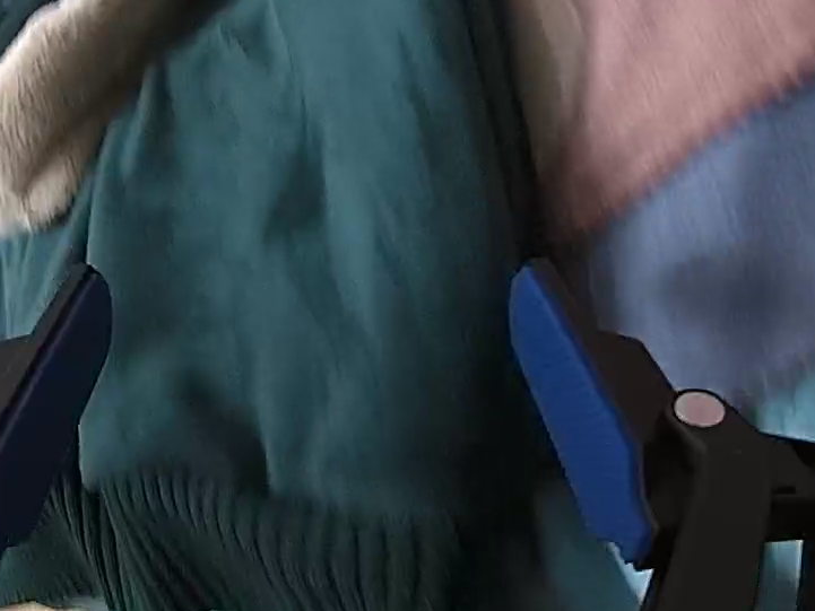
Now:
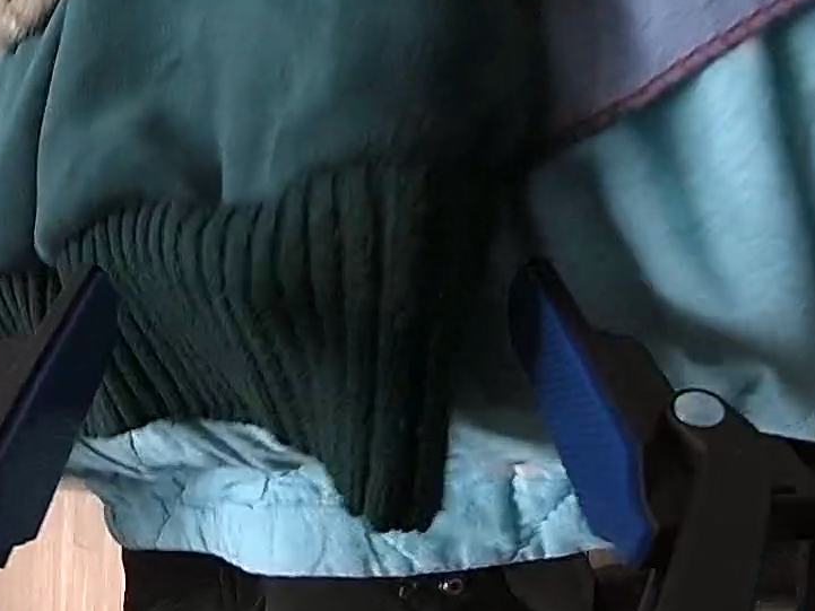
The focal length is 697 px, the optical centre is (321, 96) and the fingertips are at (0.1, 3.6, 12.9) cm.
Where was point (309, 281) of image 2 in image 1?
[358, 576]
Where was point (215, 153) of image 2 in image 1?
[257, 434]
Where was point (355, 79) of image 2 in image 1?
[396, 438]
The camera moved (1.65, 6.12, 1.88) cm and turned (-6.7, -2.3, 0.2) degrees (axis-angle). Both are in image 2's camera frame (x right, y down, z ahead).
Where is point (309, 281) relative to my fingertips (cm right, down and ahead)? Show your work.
Match in image 1: (358, 576)
Lens distortion: too large to triangulate
Depth by eye ≈ 13.9 cm
Right of the camera = (x - centre x) * depth / focal length = (309 - 321) * 13.9 / 697 = -0.2 cm
Down from the camera = (y - centre y) * depth / focal length = (281 - 96) * 13.9 / 697 = 3.7 cm
Offset = (right, down, depth) - fingertips = (-0.2, 3.7, 13.9) - (0.1, 3.6, 12.9) = (-0.3, 0.1, 1.0) cm
If I closed now, would that point be between the fingertips? maybe
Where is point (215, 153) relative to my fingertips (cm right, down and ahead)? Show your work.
Match in image 1: (257, 434)
Lens distortion: too large to triangulate
Depth by eye ≈ 18.6 cm
Right of the camera = (x - centre x) * depth / focal length = (215 - 321) * 18.6 / 697 = -2.8 cm
Down from the camera = (y - centre y) * depth / focal length = (153 - 96) * 18.6 / 697 = 1.5 cm
Offset = (right, down, depth) - fingertips = (-2.8, 1.5, 18.6) - (0.1, 3.6, 12.9) = (-2.9, -2.1, 5.7) cm
If I closed now, would that point be between the fingertips? no
